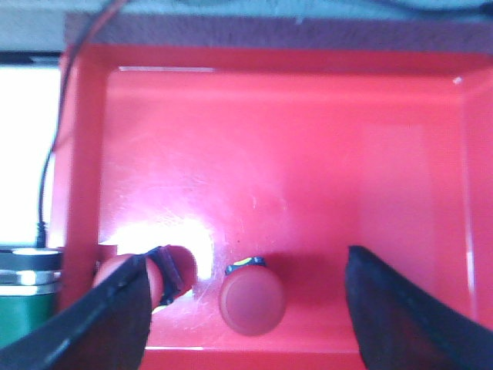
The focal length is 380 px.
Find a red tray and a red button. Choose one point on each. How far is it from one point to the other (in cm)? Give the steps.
Red tray: at (308, 154), depth ≈ 30.1 cm
Red button: at (253, 300), depth ≈ 21.1 cm
Difference in the image plane ≈ 9.7 cm
Depth difference = 30.1 − 21.1 = 9.0 cm
Total distance = √(difference in the image plane² + depth difference²) = √(9.7² + 9.0²) = 13.2 cm
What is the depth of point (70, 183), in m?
0.266
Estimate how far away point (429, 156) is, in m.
0.301
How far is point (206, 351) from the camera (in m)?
0.278
